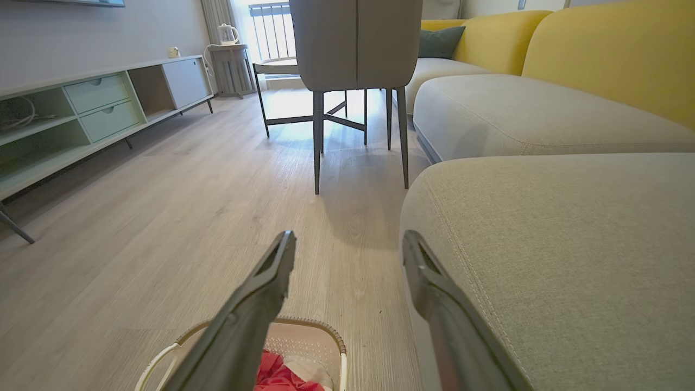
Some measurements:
Which is nearer in depth, the point at x=148, y=162 or the point at x=624, y=304?

Comparing how far the point at x=148, y=162 and the point at x=624, y=304 are from the camera, the nearer is the point at x=624, y=304.

Along the viewing direction, how far away is the point at x=626, y=290?

The distance between the camera and the point at x=626, y=290 comes out to 23.3 centimeters.

Can you estimate how far the point at x=186, y=120 is from the point at x=60, y=89?

The vector from the point at x=60, y=89 to the point at x=186, y=120 has a length of 129.1 centimeters.

Depth reading at the point at x=186, y=120?

The camera depth at the point at x=186, y=120 is 254.3 centimeters.

Estimate depth: the point at x=468, y=211.

From the viewpoint of this photo, the point at x=468, y=211 is 37.9 centimeters away.

What's the camera depth reading for the point at x=60, y=89?

The point at x=60, y=89 sits 126.9 centimeters from the camera.

Let me know the depth of the point at x=567, y=215.

The range from the camera to the point at x=567, y=215 is 32.9 centimeters.

